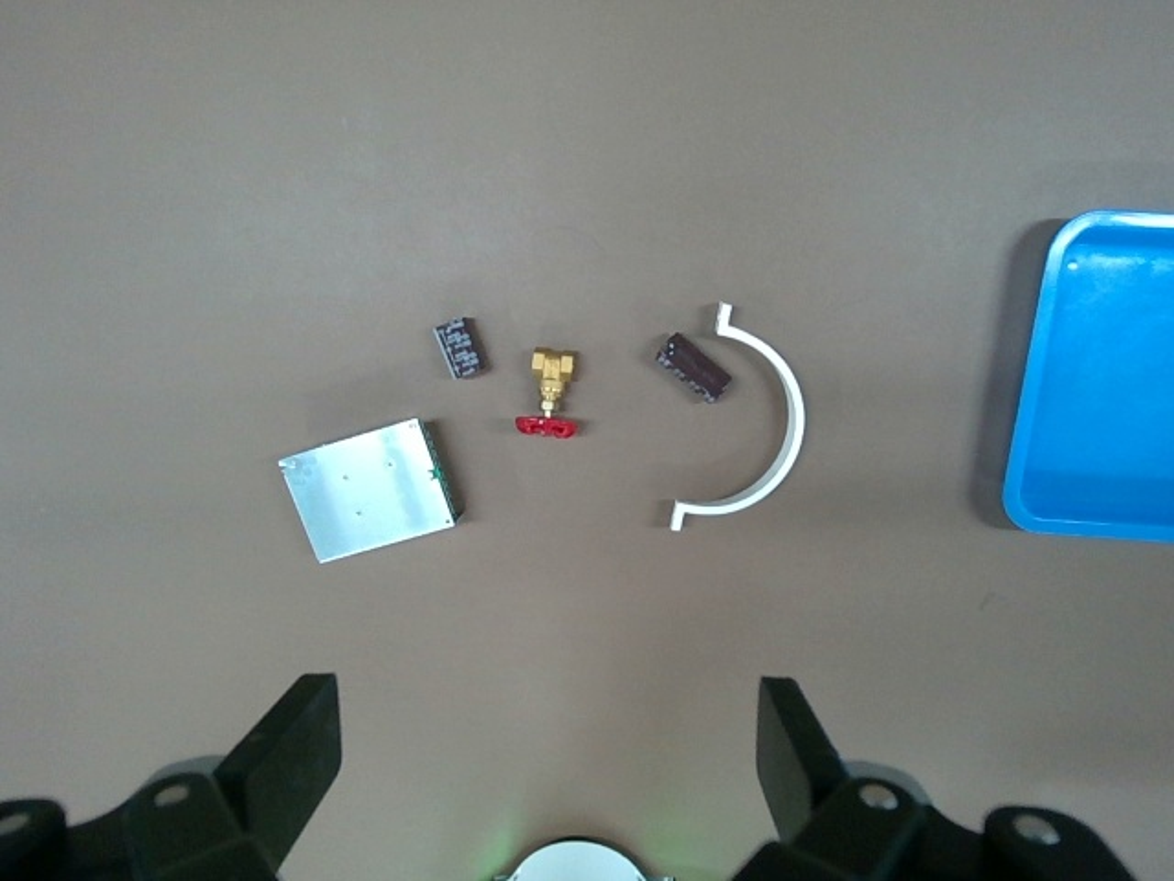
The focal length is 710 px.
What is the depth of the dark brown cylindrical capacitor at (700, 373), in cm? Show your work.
Real span ≈ 6.4 cm
Edges: (665, 343), (723, 393)
Span in the image = √((723 - 665)² + (393 - 343)²) = 77 px
Distance from the camera = focal length × real span / span in the image = 710 × 6.4 / 77 = 59.0 cm
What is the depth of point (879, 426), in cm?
61.9
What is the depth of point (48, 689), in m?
0.705
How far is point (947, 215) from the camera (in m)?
0.580
